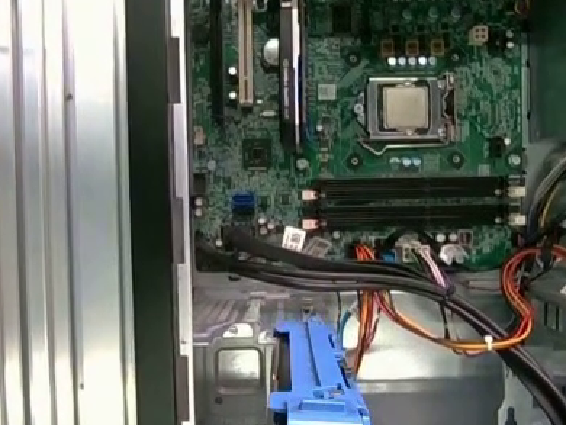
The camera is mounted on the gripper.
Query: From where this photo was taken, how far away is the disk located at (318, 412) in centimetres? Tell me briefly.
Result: Maybe 13.1 cm.
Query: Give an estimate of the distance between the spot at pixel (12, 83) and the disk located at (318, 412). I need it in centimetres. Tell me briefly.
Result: Close to 40.7 cm.
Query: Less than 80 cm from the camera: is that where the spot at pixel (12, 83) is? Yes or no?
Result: Yes
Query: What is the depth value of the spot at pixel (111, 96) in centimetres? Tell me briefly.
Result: I'd estimate 44.4 cm.
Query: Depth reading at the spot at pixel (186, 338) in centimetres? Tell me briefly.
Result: Somewhere near 27.3 cm.
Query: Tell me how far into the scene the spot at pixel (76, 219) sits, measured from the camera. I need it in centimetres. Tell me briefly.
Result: It's about 44.5 cm away.
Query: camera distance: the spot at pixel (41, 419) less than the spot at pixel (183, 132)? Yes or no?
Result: No
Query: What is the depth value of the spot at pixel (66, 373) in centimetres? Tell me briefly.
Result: 44.5 cm or so.
